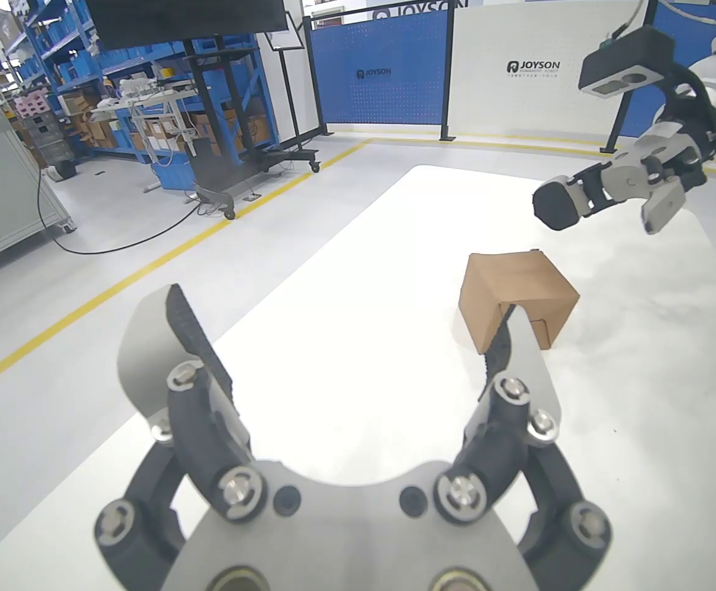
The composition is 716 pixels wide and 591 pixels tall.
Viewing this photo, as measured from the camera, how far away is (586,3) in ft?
6.240

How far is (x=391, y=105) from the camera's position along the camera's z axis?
3.090 m

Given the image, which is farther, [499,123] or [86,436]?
[499,123]

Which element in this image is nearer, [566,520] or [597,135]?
[566,520]

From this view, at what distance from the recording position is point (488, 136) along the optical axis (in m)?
2.839

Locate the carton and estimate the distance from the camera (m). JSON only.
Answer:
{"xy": [517, 289], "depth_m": 0.282}

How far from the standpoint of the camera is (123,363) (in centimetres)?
8.0

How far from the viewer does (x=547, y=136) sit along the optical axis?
8.522 feet

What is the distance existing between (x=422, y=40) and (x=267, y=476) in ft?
11.470

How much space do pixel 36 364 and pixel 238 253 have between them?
1016 millimetres

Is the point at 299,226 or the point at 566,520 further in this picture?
the point at 299,226

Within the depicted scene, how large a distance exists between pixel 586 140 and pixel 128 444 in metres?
3.476

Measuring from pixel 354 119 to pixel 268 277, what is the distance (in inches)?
109.73

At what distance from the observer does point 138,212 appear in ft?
7.608

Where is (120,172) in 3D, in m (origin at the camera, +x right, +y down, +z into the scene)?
(-2.879, -1.492, 3.394)

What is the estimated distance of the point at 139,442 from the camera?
0.271 m

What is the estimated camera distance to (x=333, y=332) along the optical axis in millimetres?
365

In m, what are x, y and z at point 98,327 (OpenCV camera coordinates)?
(-1.182, 0.145, 1.284)
